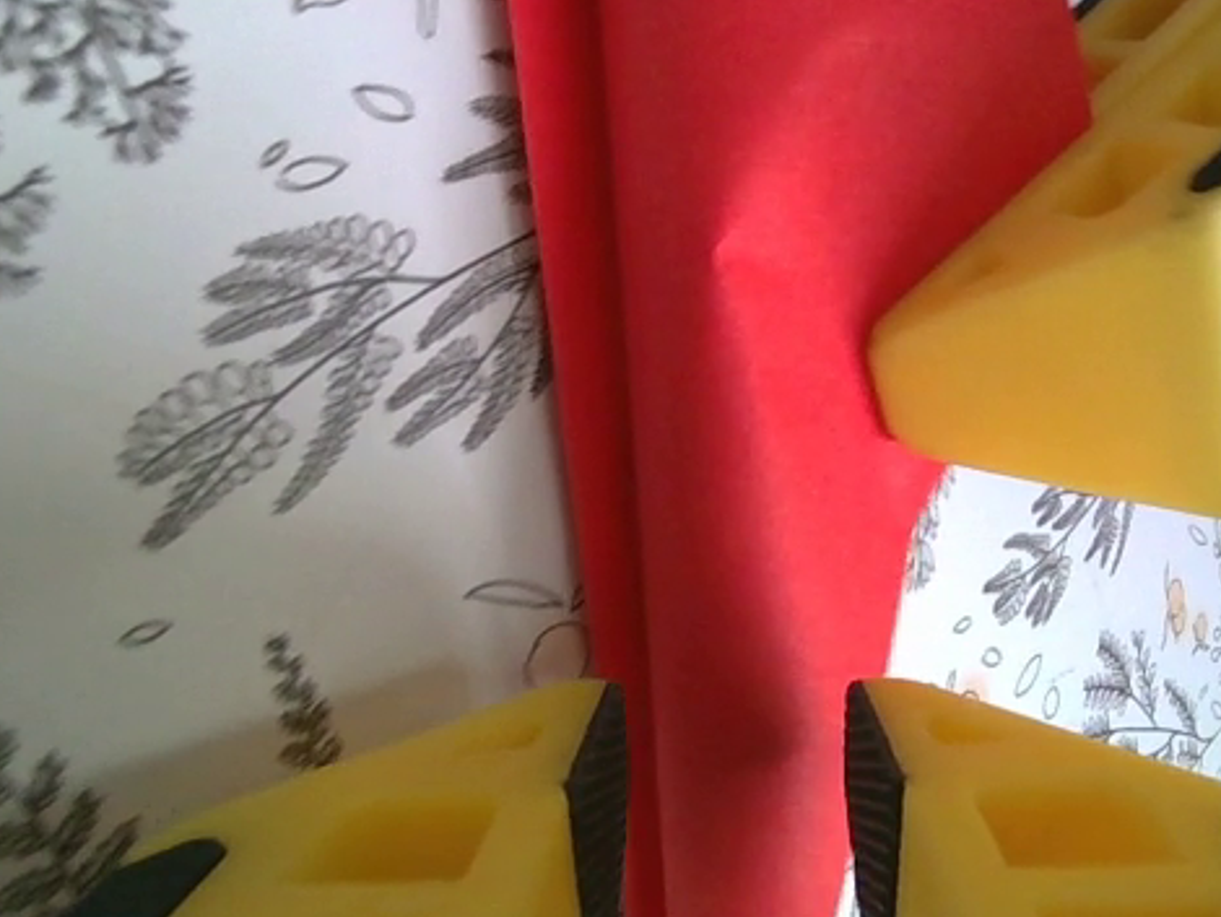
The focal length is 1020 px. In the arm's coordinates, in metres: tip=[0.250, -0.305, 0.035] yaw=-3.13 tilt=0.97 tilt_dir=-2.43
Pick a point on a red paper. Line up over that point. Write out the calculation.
Red paper: pixel (798, 66)
Going straight down, the gripper lands at: (649, 704)
Error right in the image ≈ 0.003 m
Error up in the image ≈ 0.062 m
Image right, in the arm's axes = (cos(yaw), sin(yaw)) = (cos(-3.13), sin(-3.13)) = (-1.000, -0.012)
Image up, in the arm's axes = (-sin(yaw), cos(yaw)) = (0.012, -1.000)
Move = error right × image right + error up × image up = 0.003 × (-1.000, -0.012) + 0.062 × (0.012, -1.000) = (-0.002, -0.062) m
Goal = tip + move = (0.250, -0.305) + (-0.002, -0.062) = (0.248, -0.367) m
Distance to move = √((-0.002)² + (-0.062)²) = 0.062 m
Lined up before the move (within 0.02 m)? 0.062 ≥ 0.02, so no
